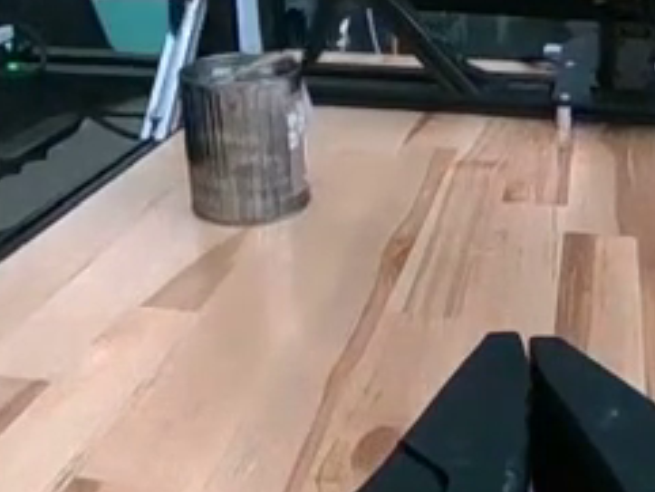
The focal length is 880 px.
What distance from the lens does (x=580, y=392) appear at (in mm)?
85

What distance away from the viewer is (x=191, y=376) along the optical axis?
1.375 ft

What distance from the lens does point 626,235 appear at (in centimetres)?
52.7

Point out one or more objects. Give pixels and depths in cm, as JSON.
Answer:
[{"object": "silvery pot", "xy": [248, 137], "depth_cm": 55.2}]

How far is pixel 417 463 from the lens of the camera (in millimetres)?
71

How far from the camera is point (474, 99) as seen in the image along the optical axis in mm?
757

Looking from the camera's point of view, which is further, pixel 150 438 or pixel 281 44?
pixel 281 44

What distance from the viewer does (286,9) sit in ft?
2.648

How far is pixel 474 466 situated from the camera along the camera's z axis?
0.231ft

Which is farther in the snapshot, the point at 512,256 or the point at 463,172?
the point at 463,172

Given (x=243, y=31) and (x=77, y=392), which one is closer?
(x=77, y=392)

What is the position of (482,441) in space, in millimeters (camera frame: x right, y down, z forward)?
(13, 17, 74)

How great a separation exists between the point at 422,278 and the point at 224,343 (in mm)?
117

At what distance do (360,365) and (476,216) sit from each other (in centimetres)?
18.1

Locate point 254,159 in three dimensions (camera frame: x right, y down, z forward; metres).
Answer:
(-0.043, -0.054, 0.557)

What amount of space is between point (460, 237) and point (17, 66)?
0.558m

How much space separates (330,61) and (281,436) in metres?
0.528

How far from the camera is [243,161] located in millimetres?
559
